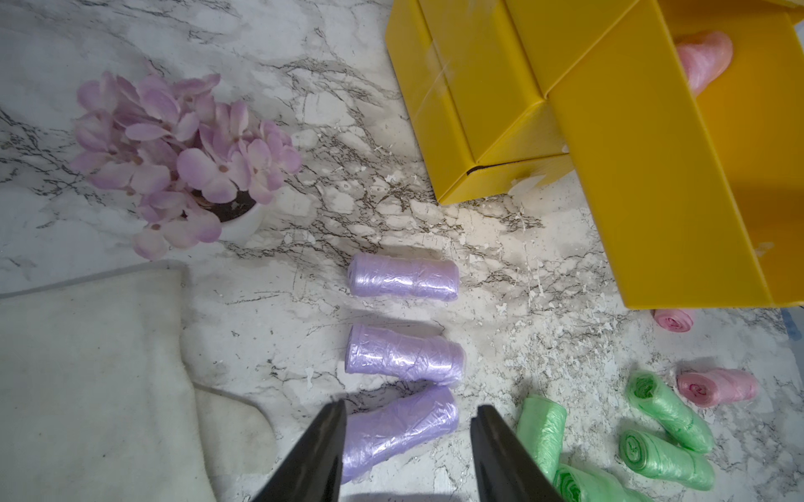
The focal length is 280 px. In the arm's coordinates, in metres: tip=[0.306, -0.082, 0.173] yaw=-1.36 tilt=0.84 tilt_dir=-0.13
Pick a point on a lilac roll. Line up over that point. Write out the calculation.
Lilac roll: pixel (389, 352)
Where the gripper would land: (339, 378)
Offset right in the picture ~ 0.034 m
Offset up in the picture ~ 0.018 m
Picture right, in the arm's axes = (cos(yaw), sin(yaw)) = (cos(-1.36), sin(-1.36)) = (0.209, -0.978)
Picture up, in the arm's axes = (-sin(yaw), cos(yaw)) = (0.978, 0.209)
Move = offset right * picture right + offset up * picture up = 0.034 * (0.209, -0.978) + 0.018 * (0.978, 0.209) = (0.025, -0.029) m
Target = tip + move = (0.306, -0.082) + (0.025, -0.029) = (0.331, -0.111) m
Length of the move = sqrt(0.025**2 + (-0.029)**2) = 0.038 m
Lined up to begin with (within 0.02 m)? 0.038 >= 0.02, so no
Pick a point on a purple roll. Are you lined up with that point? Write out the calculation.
Purple roll: pixel (420, 417)
Where the gripper would land: (339, 378)
Offset right in the picture ~ 0.060 m
Offset up in the picture ~ -0.027 m
Picture right, in the arm's axes = (cos(yaw), sin(yaw)) = (cos(-1.36), sin(-1.36)) = (0.209, -0.978)
Picture up, in the arm's axes = (-sin(yaw), cos(yaw)) = (0.978, 0.209)
Move = offset right * picture right + offset up * picture up = 0.060 * (0.209, -0.978) + (-0.027) * (0.978, 0.209) = (-0.014, -0.064) m
Target = tip + move = (0.306, -0.082) + (-0.014, -0.064) = (0.292, -0.146) m
Length of the move = sqrt((-0.014)**2 + (-0.064)**2) = 0.066 m
Lined up (within 0.02 m)? 0.066 >= 0.02, so no
